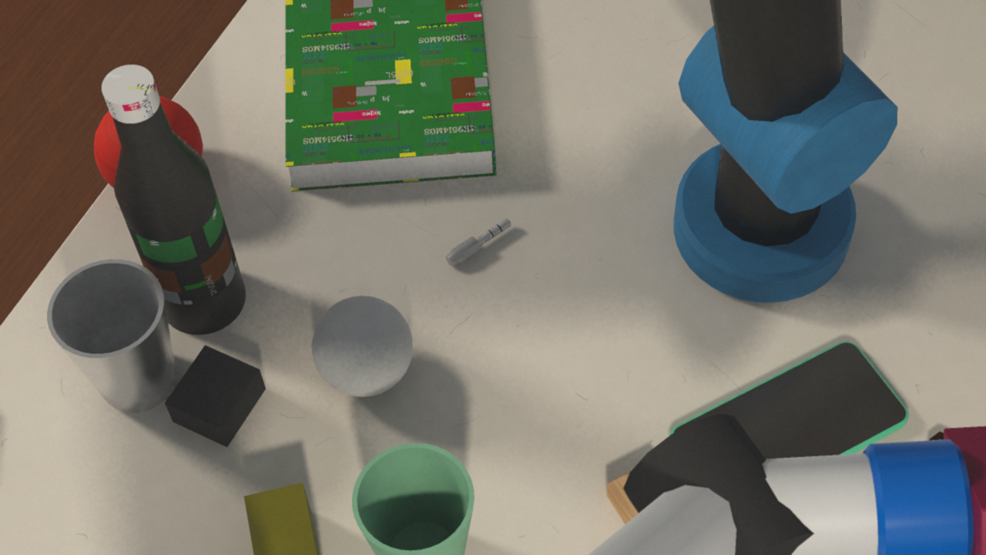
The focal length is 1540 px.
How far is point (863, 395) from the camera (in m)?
1.012
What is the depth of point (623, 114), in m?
1.157
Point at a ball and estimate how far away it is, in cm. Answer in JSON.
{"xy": [362, 346], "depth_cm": 98.2}
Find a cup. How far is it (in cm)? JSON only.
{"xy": [112, 323], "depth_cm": 102.8}
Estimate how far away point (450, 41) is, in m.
1.162
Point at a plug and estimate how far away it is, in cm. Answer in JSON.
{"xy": [474, 244], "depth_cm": 108.3}
